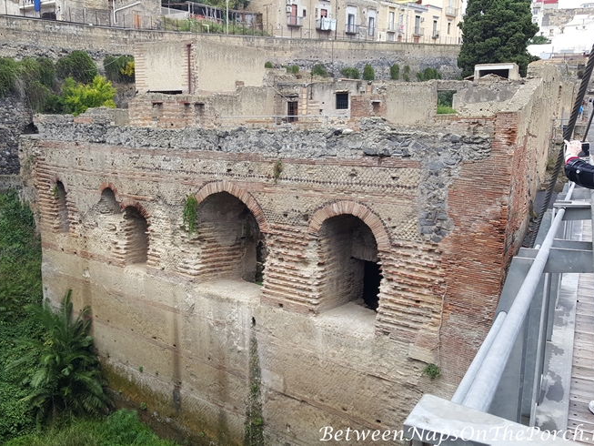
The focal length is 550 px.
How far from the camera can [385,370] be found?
708cm

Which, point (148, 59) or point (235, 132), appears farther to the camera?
point (148, 59)

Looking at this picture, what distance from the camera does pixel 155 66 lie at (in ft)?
49.5

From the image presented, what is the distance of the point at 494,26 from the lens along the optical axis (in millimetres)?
27209

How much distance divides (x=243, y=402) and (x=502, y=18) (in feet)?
80.9

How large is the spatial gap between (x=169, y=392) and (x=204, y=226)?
9.89 feet

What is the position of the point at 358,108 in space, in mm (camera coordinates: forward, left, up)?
(15189, -1704, 3143)

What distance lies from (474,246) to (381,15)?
38.4 m

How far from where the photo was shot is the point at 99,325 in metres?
10.9

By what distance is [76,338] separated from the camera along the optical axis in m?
10.8

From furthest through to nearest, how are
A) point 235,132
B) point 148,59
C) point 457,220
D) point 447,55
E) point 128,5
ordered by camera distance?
1. point 447,55
2. point 128,5
3. point 148,59
4. point 235,132
5. point 457,220

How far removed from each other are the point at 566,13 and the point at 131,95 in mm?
64122

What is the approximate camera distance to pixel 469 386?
195 cm

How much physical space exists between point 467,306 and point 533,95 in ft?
11.0

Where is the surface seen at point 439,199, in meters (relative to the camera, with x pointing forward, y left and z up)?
(6.57, -1.70, 0.28)

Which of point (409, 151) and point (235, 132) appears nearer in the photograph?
point (409, 151)

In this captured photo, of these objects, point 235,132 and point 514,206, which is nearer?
point 514,206

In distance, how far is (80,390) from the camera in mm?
10268

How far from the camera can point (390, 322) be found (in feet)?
23.1

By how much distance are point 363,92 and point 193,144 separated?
10384 mm

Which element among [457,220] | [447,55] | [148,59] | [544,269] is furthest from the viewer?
[447,55]

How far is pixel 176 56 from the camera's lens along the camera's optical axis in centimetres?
1456

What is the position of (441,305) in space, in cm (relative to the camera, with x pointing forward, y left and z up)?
(668, -176, -100)
